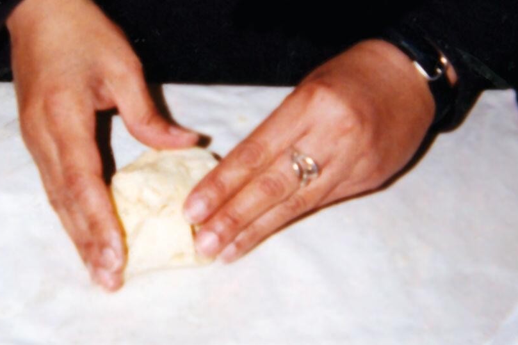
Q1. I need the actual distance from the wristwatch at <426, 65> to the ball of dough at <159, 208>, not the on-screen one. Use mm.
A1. 190 mm

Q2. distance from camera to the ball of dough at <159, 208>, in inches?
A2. 17.0 in

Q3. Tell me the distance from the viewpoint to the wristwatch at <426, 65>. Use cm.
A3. 48.6 cm

